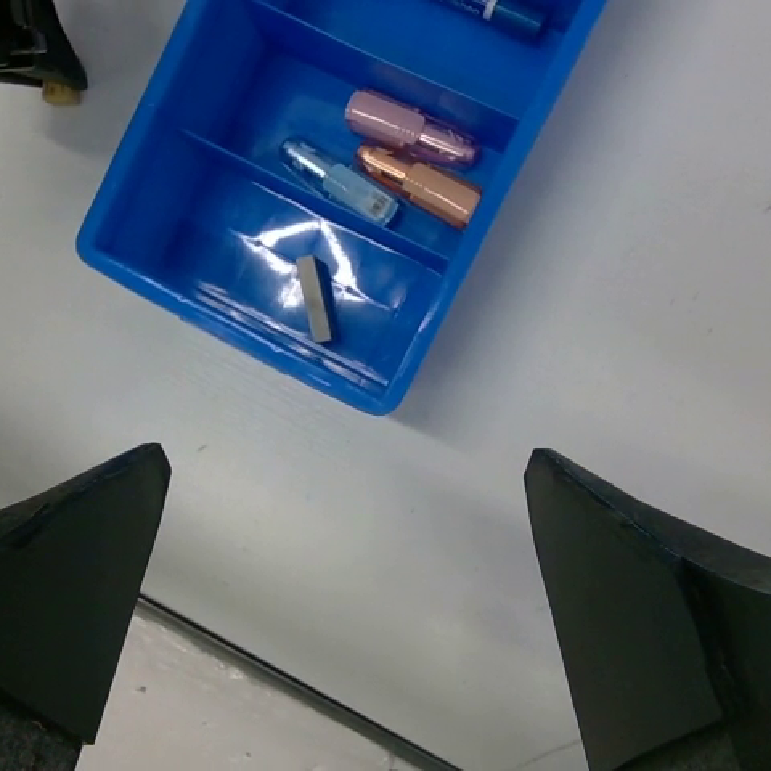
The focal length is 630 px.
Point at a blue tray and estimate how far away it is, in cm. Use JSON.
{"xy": [201, 220], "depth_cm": 41.5}
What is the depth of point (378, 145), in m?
0.391
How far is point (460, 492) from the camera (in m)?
0.400
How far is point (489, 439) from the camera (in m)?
0.397
